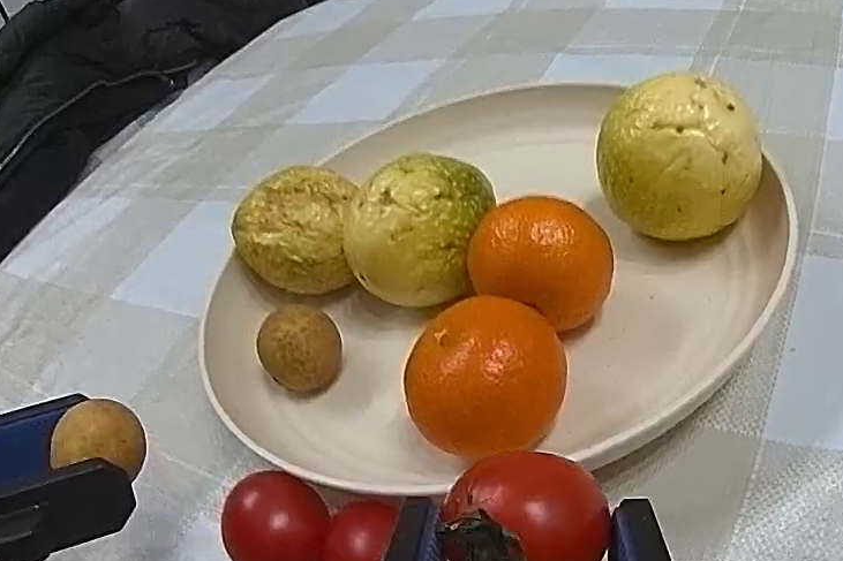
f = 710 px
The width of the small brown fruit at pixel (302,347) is 28 millimeters.
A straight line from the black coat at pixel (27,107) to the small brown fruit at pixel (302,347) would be 697 millimeters long.
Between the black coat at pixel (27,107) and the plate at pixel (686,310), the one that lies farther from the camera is the black coat.
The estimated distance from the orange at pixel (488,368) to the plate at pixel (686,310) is 73 millimeters.
